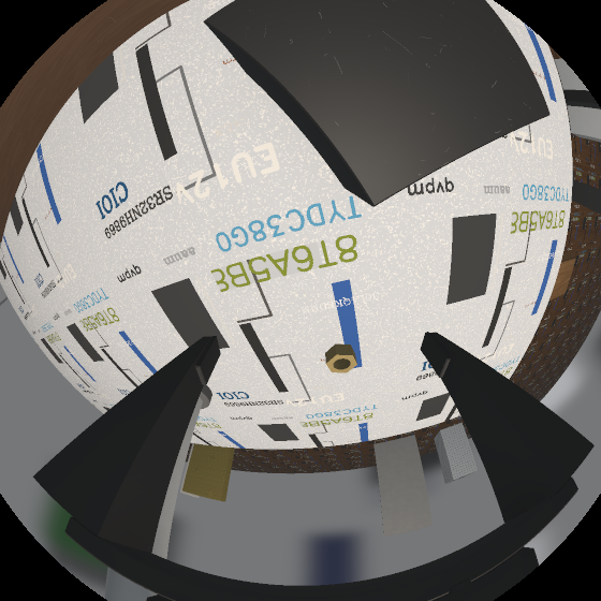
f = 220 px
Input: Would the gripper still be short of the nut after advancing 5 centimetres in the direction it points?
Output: Yep.
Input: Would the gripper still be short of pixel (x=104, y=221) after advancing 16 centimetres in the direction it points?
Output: Nope.
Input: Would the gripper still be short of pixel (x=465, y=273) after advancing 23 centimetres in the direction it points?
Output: Nope.
